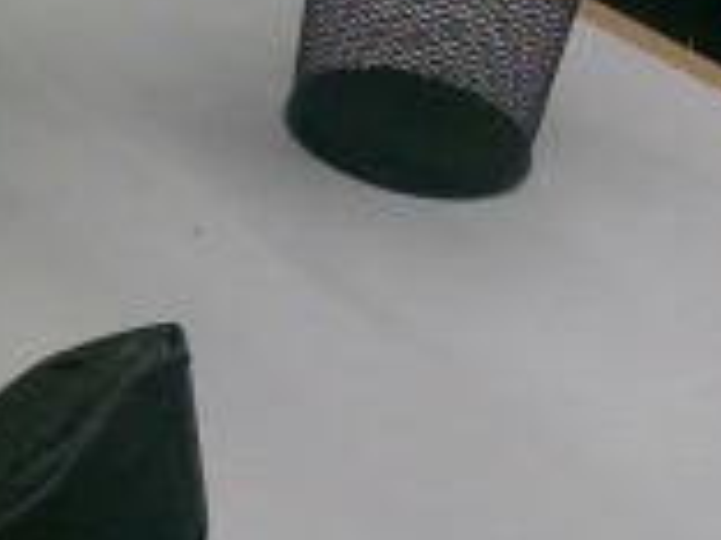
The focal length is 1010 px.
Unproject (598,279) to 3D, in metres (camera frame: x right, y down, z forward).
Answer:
(0.071, 0.003, 0.293)

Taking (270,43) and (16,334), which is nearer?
(16,334)

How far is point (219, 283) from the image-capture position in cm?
25.8

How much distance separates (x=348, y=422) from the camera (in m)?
0.22

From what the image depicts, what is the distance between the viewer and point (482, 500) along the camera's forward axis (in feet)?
0.69

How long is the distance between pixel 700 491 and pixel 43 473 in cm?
18.4

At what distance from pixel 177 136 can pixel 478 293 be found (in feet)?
0.34

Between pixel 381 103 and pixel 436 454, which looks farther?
pixel 381 103

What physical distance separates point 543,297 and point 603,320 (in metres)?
0.02

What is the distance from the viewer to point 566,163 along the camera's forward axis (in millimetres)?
356

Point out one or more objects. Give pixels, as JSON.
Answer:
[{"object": "mesh cup", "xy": [436, 6]}]

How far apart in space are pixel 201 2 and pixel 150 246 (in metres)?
0.17

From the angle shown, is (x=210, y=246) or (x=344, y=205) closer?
(x=210, y=246)

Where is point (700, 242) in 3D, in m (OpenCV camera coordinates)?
(0.114, -0.010, 0.324)

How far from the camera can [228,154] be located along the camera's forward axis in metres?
0.31

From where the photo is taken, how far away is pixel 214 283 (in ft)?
0.85

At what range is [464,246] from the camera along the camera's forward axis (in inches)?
11.57

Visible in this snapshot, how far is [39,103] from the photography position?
31.6cm
